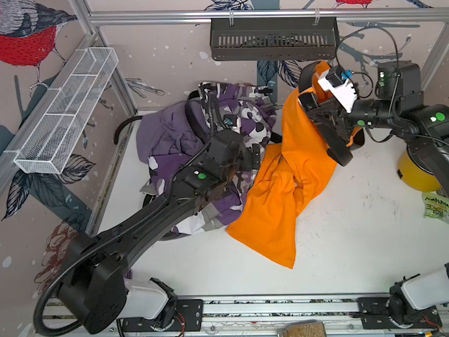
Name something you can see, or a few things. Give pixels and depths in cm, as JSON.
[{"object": "black hanging wire basket", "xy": [232, 39], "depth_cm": 95.9}]
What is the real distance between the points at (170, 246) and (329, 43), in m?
0.811
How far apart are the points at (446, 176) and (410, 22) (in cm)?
73.0
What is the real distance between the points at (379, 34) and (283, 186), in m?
0.635
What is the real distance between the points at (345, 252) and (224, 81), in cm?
75.6
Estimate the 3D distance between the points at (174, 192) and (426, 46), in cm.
102.8
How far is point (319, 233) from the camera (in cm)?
88.3
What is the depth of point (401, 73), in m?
0.492
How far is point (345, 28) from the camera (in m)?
1.007
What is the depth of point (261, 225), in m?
0.894
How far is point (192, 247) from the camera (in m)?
0.872
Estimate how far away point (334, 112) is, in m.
0.597
